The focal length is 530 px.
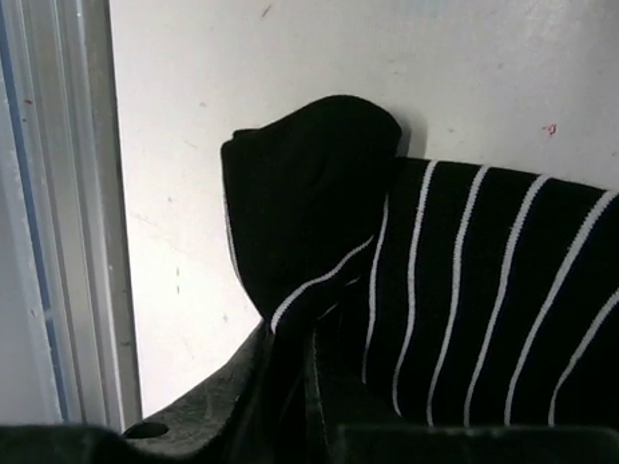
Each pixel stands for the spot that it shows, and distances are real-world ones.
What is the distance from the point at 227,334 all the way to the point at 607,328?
0.131m

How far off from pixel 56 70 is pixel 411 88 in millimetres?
165

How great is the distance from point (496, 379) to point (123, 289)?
6.89 inches

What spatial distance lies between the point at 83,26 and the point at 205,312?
0.387 feet

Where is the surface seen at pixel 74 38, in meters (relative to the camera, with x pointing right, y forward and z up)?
(-0.091, 0.208, 0.075)

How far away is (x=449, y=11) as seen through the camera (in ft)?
0.378

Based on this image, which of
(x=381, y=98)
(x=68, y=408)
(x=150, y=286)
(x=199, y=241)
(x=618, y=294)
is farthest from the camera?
(x=68, y=408)

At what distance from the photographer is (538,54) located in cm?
10.6

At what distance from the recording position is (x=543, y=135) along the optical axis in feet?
0.357

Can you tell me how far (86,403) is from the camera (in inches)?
11.77

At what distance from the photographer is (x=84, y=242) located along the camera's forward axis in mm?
246

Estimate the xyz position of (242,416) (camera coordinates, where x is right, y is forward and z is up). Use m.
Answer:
(-0.011, 0.088, -0.032)

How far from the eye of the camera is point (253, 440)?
0.330 feet

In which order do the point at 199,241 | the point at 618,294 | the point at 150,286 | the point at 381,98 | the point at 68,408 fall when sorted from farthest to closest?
the point at 68,408 → the point at 150,286 → the point at 199,241 → the point at 381,98 → the point at 618,294

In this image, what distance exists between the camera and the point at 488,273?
0.117m

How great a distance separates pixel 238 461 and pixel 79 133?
7.19 inches

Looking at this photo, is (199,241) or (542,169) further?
(199,241)

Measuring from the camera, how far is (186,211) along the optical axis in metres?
0.192

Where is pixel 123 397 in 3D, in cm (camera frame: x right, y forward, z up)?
(-9.6, 26.7, -8.6)

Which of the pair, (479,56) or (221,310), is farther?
(221,310)

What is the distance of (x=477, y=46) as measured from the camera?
0.113m

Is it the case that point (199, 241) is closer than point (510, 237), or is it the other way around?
point (510, 237)

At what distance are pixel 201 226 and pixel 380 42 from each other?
0.307ft
